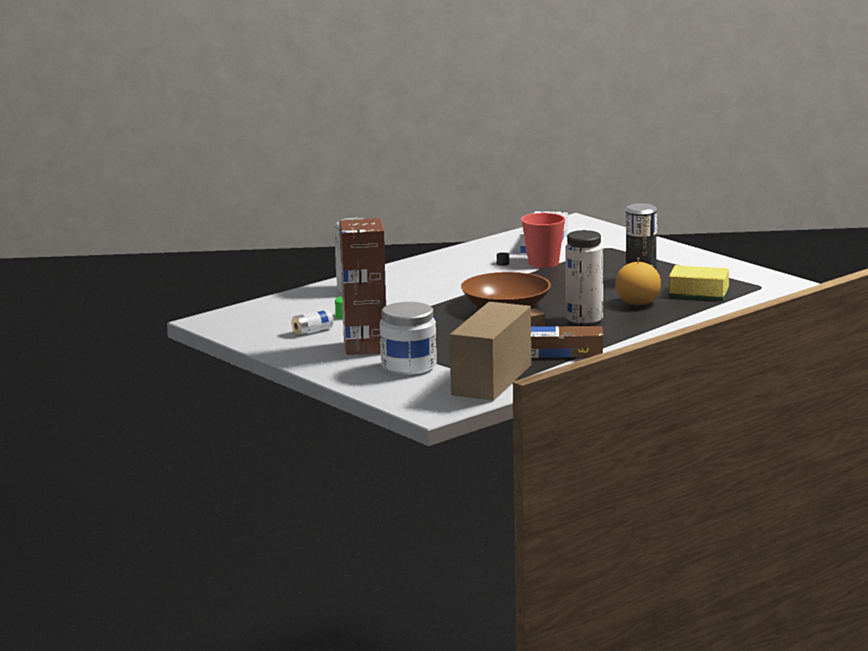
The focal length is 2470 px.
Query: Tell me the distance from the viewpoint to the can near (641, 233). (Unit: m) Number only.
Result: 4.17
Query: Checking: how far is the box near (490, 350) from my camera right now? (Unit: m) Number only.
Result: 3.68
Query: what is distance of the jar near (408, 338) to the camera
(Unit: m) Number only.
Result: 3.79
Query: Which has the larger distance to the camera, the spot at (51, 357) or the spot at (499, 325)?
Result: spot at (51, 357)
